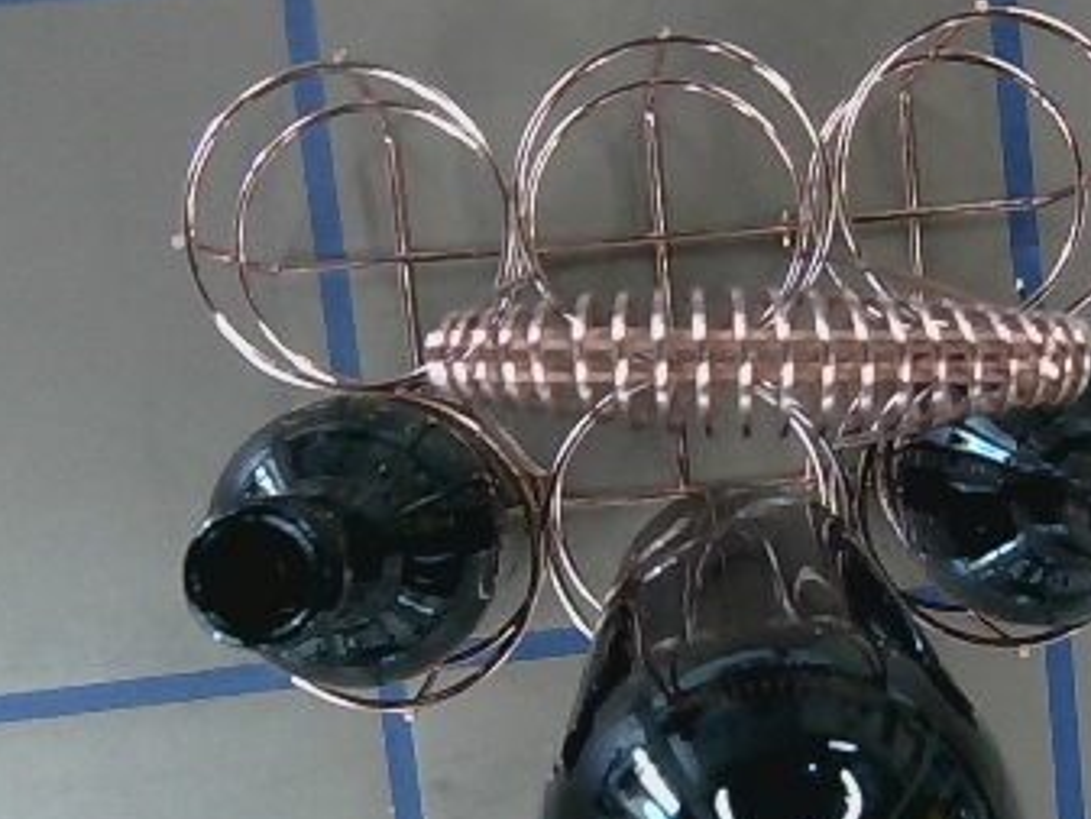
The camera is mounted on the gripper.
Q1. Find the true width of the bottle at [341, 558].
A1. A gripper closing on the bottle at [341, 558] needs an opening of about 6.9cm.

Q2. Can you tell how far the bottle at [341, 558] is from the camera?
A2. The depth of the bottle at [341, 558] is 27.4cm.

